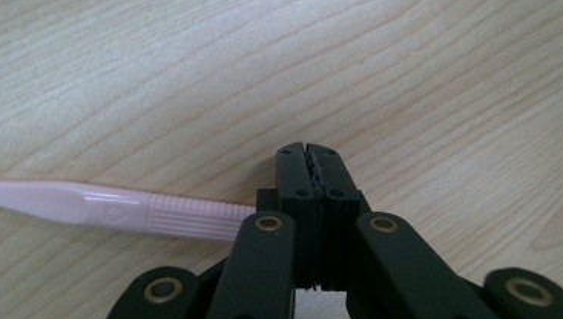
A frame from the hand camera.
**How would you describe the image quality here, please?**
Slightly soft and grainy

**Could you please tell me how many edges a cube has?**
A cube has twelve edges.

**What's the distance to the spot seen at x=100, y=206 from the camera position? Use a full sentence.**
From the lens, the spot seen at x=100, y=206 is about 9.8cm away.

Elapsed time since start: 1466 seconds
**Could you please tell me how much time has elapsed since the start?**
1466 seconds have elapsed since the start.

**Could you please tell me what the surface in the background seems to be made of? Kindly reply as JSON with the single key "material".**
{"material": "wood or wood-effect laminate"}

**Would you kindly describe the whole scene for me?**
A black gripper with its jaws together reaches in from the bottom of the view, above a light surface with a wood grain. A slim, pale pink object with a ridged section lies on the surface, partly hidden behind the gripper.

